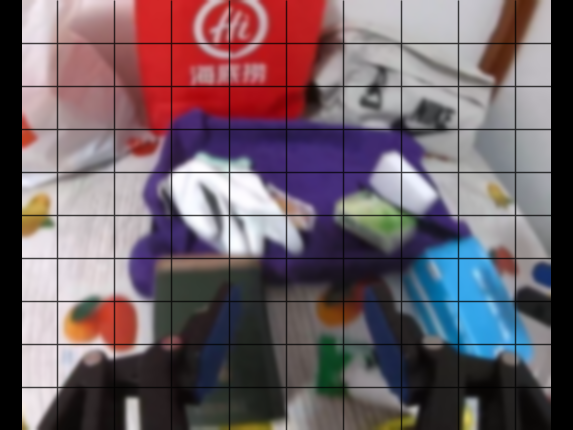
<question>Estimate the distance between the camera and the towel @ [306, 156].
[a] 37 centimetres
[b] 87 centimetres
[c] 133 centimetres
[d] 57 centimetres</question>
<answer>[a] 37 centimetres</answer>
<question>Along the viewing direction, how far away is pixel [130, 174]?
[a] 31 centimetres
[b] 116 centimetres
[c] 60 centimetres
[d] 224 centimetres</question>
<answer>[a] 31 centimetres</answer>
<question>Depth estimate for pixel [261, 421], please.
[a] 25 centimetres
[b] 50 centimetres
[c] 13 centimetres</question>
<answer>[c] 13 centimetres</answer>
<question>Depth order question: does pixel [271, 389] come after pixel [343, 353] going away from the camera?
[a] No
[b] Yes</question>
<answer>[a] No</answer>
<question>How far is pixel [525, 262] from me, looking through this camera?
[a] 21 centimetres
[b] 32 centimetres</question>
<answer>[b] 32 centimetres</answer>
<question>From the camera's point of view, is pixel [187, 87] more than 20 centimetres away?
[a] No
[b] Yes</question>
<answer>[b] Yes</answer>
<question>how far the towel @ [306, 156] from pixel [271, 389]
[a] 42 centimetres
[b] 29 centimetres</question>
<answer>[b] 29 centimetres</answer>
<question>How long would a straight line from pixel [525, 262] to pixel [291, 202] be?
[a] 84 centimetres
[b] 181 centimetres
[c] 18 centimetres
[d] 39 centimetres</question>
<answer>[d] 39 centimetres</answer>
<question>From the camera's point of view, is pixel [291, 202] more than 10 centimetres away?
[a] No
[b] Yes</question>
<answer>[b] Yes</answer>
